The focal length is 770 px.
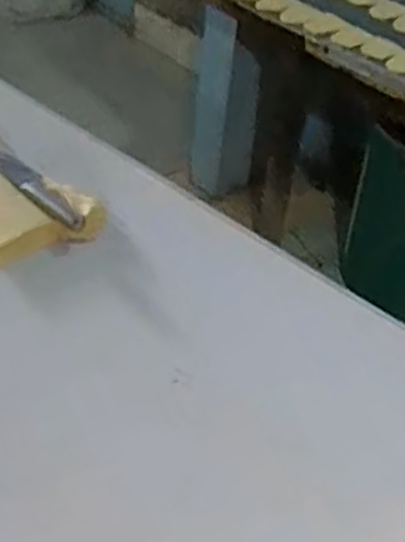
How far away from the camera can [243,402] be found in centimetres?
88.1

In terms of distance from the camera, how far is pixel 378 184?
2.299 metres

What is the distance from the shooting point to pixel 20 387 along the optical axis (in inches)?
33.74

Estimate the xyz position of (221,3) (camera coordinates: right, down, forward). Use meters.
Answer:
(0.052, -0.723, 2.074)

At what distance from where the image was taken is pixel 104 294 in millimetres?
1011

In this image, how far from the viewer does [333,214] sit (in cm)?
248.7

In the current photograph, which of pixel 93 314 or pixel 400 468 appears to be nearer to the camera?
pixel 400 468

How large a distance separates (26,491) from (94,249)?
39.9 cm

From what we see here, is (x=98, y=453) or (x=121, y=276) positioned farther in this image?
(x=121, y=276)

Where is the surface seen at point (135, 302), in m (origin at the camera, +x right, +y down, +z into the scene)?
(-0.088, 0.041, 1.010)

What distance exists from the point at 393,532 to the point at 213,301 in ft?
1.296

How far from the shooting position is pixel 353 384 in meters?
0.918

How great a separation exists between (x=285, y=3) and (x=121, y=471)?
1396 millimetres

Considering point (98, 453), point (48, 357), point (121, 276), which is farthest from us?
point (121, 276)

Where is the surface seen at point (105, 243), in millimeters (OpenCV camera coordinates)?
(-139, -39, 1096)

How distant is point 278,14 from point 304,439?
1.314 m

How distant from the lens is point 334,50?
71.11 inches

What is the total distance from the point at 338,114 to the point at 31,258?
1.407 m

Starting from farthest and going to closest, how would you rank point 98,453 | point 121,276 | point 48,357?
1. point 121,276
2. point 48,357
3. point 98,453

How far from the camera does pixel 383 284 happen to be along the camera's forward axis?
244.6cm

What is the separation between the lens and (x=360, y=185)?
2.351m

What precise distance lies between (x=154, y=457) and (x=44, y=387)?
0.151 m
